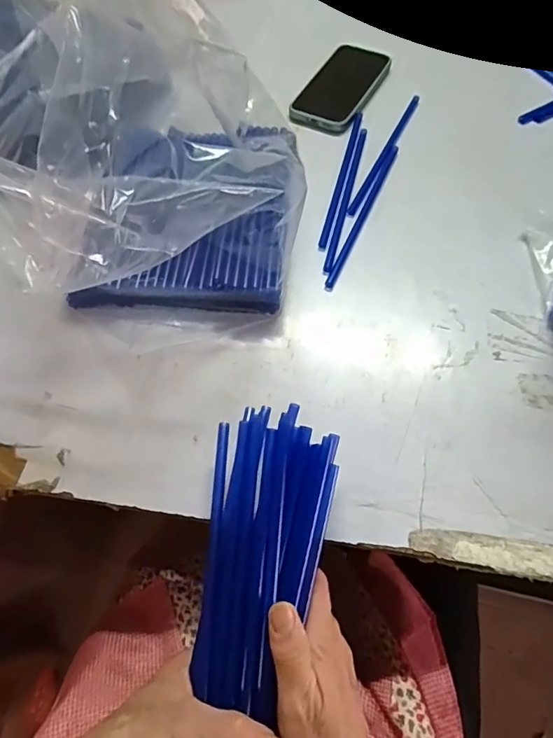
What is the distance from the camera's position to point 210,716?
256 millimetres

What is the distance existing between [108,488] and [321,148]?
1.437 feet

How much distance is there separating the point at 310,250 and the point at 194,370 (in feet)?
0.57

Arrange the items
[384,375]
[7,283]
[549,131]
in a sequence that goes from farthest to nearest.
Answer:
1. [549,131]
2. [7,283]
3. [384,375]

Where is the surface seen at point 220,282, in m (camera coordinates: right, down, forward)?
(-0.050, -0.078, 0.428)

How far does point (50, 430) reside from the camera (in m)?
0.40

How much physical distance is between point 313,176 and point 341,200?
47mm

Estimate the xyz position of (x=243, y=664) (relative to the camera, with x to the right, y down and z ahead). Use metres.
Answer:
(-0.019, 0.174, 0.281)

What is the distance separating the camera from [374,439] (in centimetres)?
39.5

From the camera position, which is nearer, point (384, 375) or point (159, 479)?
point (159, 479)

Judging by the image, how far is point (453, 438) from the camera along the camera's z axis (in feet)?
1.29

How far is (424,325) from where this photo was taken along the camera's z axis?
447 mm

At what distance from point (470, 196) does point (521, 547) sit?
1.207 ft

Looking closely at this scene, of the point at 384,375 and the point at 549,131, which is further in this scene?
the point at 549,131

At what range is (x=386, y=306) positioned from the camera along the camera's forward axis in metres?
0.46

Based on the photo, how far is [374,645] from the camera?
0.44 meters

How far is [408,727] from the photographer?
1.261 feet

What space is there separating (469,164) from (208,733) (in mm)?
581

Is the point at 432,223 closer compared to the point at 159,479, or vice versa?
the point at 159,479

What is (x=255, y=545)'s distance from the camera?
0.31 m

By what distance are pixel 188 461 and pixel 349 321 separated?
0.20 metres

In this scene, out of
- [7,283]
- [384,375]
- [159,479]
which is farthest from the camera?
[7,283]

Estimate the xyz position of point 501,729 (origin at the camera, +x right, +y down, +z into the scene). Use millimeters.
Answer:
(445, 712, 945)
